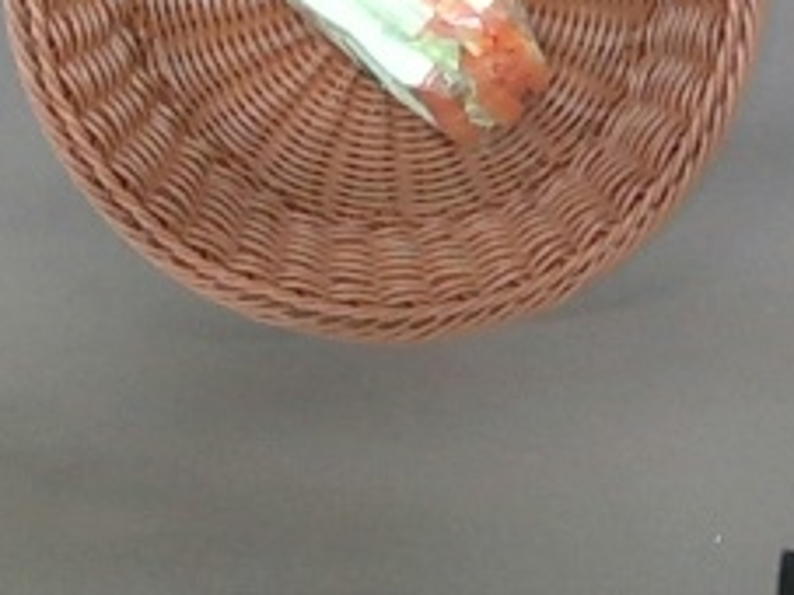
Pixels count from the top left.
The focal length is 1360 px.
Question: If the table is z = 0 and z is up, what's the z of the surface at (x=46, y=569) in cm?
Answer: 0.0 centimeters.

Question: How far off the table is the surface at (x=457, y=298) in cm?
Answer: 4.7 centimeters.

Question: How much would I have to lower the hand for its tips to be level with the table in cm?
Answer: 42.5 centimeters.

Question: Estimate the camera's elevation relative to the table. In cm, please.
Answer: 57.5 centimeters.

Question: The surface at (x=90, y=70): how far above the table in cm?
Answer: 3.6 centimeters.

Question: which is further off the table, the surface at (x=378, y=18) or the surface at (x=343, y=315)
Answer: The surface at (x=378, y=18).

